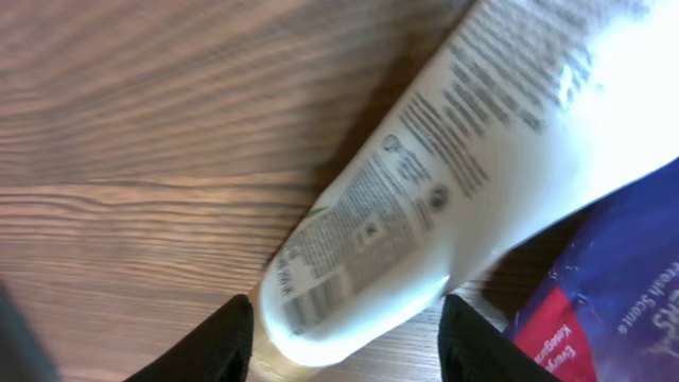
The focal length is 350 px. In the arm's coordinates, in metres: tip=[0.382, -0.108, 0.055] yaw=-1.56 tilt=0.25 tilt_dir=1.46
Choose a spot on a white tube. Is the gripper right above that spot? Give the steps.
White tube: pixel (528, 123)
Going straight down, the gripper lands at: (348, 282)
Error right in the picture ~ 0.043 m
Error up in the picture ~ 0.052 m
Picture right, in the arm's axes = (cos(yaw), sin(yaw)) = (cos(-1.56), sin(-1.56)) = (0.011, -1.000)
Picture up, in the arm's axes = (-sin(yaw), cos(yaw)) = (1.000, 0.011)
Move = error right * picture right + error up * picture up = 0.043 * (0.011, -1.000) + 0.052 * (1.000, 0.011) = (0.052, -0.042) m
Goal = tip + move = (0.382, -0.108) + (0.052, -0.042) = (0.434, -0.150) m
Length of the move = sqrt(0.052**2 + (-0.042)**2) = 0.067 m
Lined up (within 0.02 m)? 0.067 >= 0.02, so no
